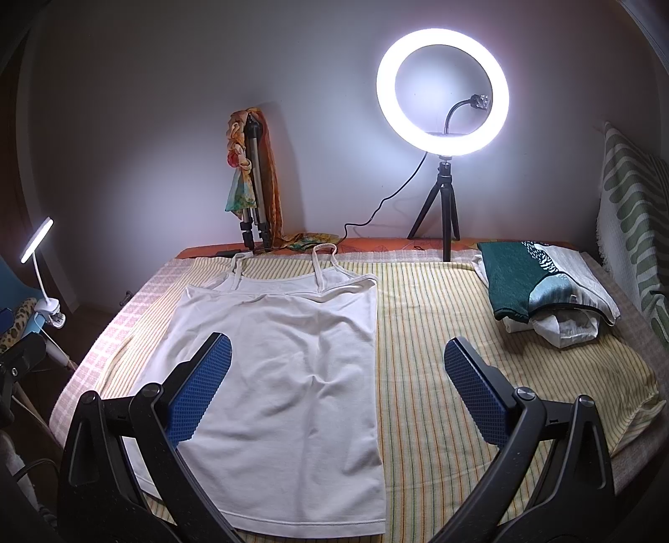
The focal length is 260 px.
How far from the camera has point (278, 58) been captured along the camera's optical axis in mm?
420

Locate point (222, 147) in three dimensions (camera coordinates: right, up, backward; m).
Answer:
(-0.276, 0.279, -0.536)

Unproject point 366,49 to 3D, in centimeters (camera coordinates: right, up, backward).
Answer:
(6.3, 44.5, -39.6)

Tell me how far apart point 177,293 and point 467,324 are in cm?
55.8

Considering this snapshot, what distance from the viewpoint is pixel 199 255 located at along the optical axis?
63.8cm

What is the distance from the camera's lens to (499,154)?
1.578ft

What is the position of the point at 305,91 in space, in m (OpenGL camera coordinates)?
(-0.064, 0.367, -0.461)

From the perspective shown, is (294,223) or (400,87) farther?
(294,223)

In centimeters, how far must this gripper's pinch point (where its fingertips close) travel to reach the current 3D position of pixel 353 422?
16.8

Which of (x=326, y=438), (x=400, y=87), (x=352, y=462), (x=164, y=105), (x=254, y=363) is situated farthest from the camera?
(x=164, y=105)

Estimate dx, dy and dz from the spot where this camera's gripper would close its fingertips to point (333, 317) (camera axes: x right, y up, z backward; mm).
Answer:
(-5, -42, -231)

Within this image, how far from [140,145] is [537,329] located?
39.72 inches

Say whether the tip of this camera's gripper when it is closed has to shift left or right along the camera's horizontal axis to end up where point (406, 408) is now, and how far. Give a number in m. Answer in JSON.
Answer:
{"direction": "right", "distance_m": 0.078}

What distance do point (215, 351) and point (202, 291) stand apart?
42.1cm

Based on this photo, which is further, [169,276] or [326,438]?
[169,276]

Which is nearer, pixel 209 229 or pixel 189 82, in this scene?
pixel 189 82

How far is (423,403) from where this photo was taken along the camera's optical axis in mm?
249

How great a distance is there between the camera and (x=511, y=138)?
454 millimetres

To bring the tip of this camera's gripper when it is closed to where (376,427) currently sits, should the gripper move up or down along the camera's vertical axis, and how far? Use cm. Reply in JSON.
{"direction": "down", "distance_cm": 13.3}

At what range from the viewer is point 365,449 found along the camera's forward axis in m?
0.201

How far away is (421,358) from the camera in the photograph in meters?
0.305

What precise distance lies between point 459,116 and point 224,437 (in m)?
0.649

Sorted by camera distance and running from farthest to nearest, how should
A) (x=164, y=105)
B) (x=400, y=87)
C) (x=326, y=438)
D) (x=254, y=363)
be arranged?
(x=164, y=105), (x=400, y=87), (x=254, y=363), (x=326, y=438)

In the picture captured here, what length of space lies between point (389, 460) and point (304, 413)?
10.5 centimetres

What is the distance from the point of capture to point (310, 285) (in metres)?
0.468

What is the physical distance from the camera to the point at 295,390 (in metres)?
0.272

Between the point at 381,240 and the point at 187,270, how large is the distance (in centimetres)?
48.1
